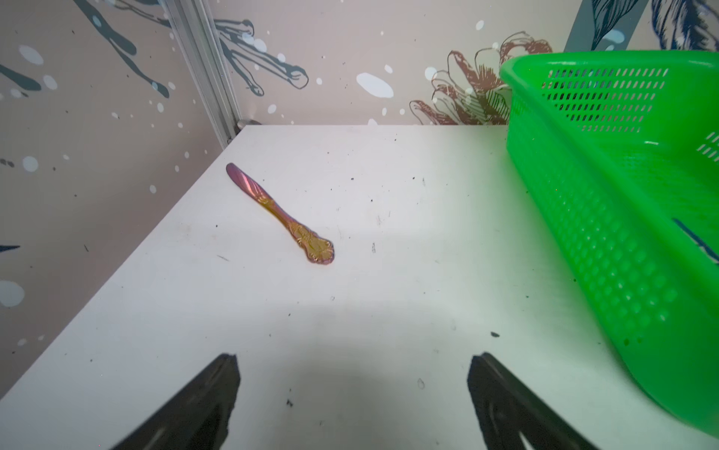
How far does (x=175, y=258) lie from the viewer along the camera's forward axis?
24.2 cm

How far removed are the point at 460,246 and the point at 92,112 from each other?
39.9cm

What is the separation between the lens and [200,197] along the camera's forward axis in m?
0.308

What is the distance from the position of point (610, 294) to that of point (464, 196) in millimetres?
145

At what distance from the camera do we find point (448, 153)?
348mm

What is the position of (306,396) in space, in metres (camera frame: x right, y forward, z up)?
(-0.030, 0.157, -0.103)

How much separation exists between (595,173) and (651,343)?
0.296 feet

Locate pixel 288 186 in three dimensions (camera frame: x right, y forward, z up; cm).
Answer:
(-8.3, 31.5, 3.9)

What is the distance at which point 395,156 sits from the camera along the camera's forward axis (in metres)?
0.351

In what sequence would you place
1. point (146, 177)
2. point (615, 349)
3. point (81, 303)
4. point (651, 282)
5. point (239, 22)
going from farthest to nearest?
point (239, 22)
point (146, 177)
point (81, 303)
point (615, 349)
point (651, 282)

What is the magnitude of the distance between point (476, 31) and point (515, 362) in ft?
1.341

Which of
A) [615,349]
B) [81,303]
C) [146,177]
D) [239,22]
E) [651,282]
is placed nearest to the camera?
[651,282]

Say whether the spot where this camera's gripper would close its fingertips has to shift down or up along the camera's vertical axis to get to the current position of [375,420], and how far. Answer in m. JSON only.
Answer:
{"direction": "down", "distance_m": 0.059}

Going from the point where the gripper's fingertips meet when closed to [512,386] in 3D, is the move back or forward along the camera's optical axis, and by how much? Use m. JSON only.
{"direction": "back", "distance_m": 0.020}

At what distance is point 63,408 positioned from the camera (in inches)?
6.30

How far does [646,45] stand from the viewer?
36.2 centimetres

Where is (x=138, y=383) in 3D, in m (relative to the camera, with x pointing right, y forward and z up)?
(-0.144, 0.168, -0.102)

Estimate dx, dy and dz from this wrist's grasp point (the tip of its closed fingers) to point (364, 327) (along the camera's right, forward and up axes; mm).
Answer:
(7, 91, -24)

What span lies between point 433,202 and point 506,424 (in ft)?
0.718

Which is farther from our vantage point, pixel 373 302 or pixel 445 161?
pixel 445 161

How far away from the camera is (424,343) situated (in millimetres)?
176

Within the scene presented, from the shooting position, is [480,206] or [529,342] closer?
[529,342]

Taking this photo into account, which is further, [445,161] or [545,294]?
[445,161]

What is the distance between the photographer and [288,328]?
0.618 ft

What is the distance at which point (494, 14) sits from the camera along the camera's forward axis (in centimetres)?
35.8

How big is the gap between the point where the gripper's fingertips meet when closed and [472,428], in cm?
10.1

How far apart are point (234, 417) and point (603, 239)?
25.4 cm
